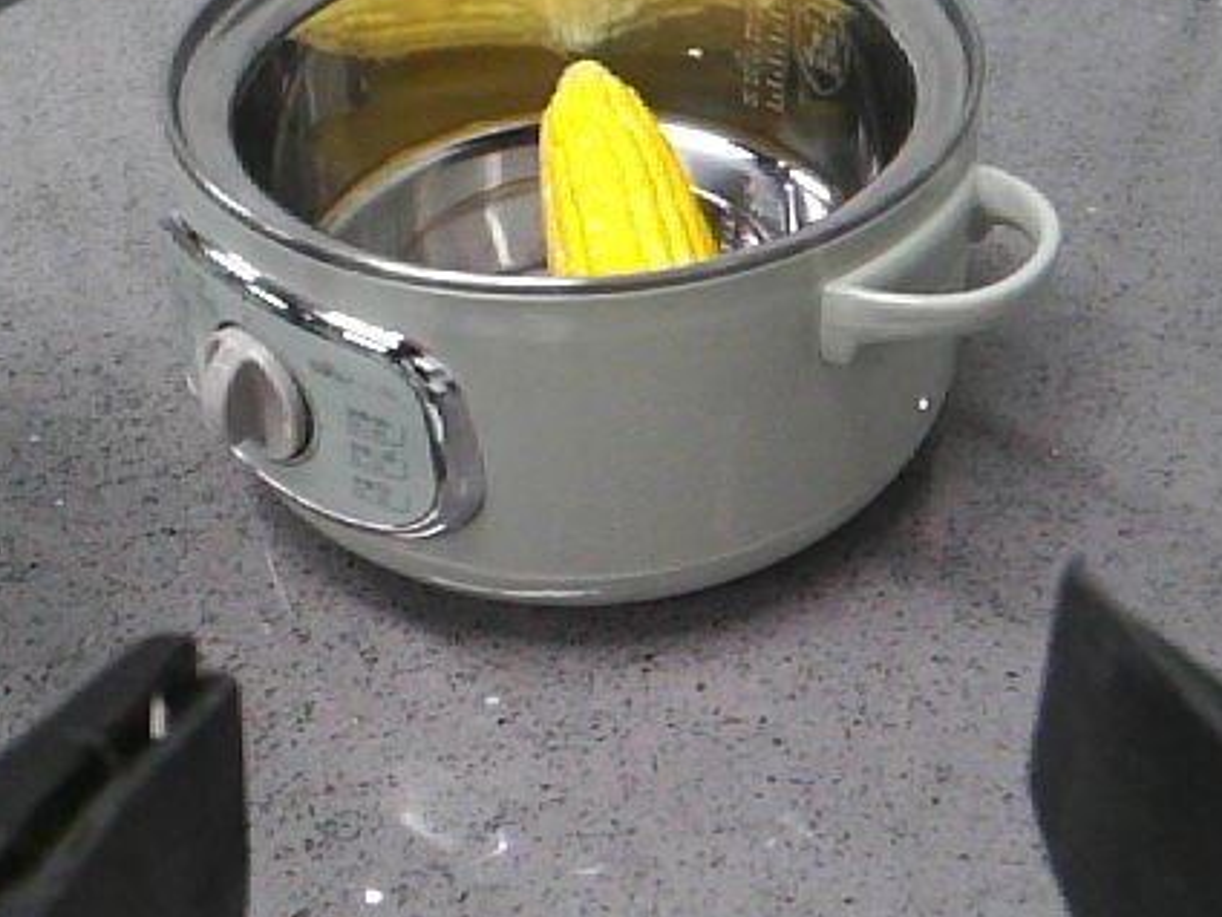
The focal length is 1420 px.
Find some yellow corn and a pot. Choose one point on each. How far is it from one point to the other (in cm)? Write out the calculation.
Yellow corn: pixel (618, 177), depth ≈ 43.7 cm
Pot: pixel (612, 428), depth ≈ 35.5 cm
Offset in the image plane ≈ 7.2 cm
Depth offset = 43.7 - 35.5 = 8.2 cm
Total distance = sqrt(offset in the image plane^2 + depth offset^2) = sqrt(7.2^2 + 8.2^2) = 10.9 cm
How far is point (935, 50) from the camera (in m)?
0.415
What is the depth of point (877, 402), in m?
0.390
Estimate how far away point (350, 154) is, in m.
0.496
